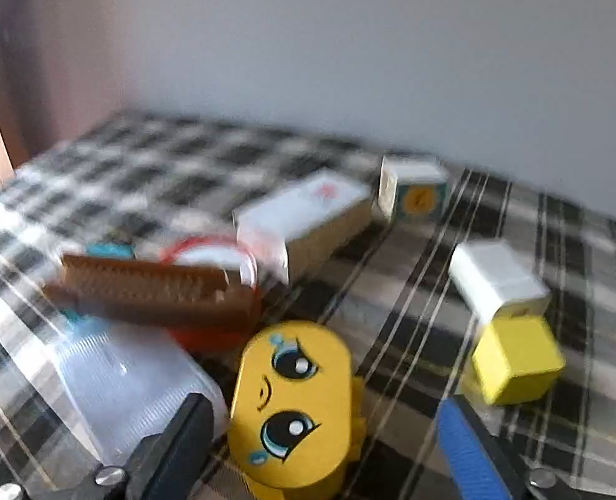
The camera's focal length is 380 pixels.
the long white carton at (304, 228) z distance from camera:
19.5 centimetres.
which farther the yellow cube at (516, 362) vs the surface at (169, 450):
The yellow cube at (516, 362).
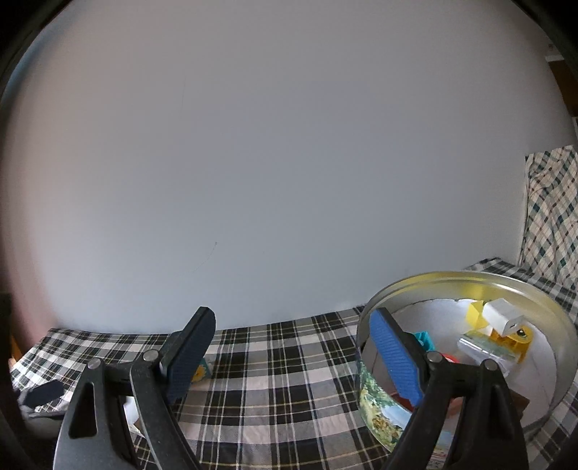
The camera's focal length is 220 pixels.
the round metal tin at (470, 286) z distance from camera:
24.4 centimetres.
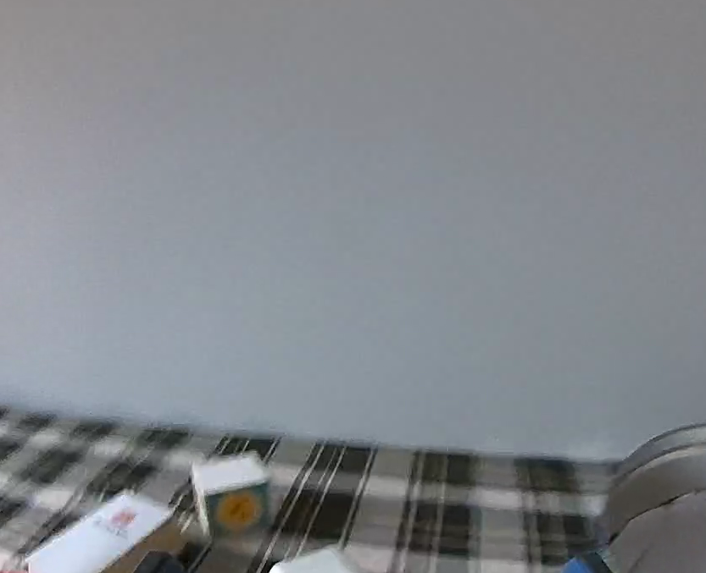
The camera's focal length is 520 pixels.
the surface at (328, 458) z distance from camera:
33.0 centimetres.
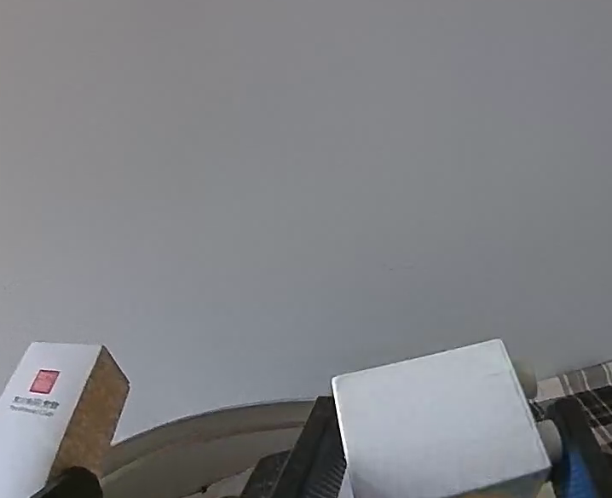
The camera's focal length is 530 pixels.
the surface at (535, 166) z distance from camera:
32.8 centimetres.
